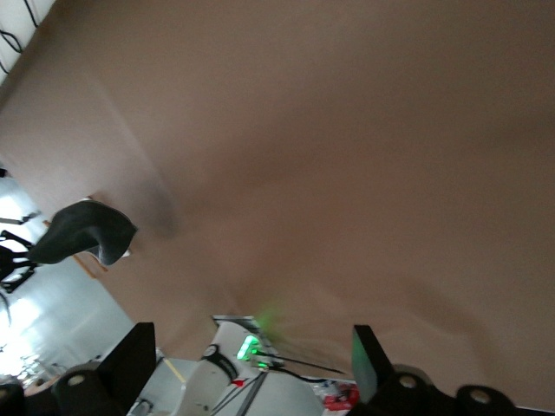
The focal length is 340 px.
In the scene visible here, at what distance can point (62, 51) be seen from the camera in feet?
2.436

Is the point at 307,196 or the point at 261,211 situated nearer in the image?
the point at 307,196

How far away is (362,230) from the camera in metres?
0.584

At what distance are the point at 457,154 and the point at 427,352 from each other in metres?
0.404

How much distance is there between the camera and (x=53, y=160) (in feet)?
3.273

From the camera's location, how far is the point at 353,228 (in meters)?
0.591

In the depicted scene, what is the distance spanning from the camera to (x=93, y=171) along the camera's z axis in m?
0.928

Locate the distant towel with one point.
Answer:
(88, 232)

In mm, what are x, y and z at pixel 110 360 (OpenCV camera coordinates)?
(-60, 53, 118)

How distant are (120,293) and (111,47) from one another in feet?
2.997

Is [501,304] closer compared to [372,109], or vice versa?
[372,109]

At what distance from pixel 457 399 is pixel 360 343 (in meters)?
0.040

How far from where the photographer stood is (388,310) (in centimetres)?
64.1

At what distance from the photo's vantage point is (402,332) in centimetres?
64.7

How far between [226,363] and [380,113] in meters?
0.796

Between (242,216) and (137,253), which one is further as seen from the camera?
(137,253)

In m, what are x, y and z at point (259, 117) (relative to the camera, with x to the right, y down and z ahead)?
(-0.034, -0.158, 0.575)

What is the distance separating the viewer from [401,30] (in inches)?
15.83
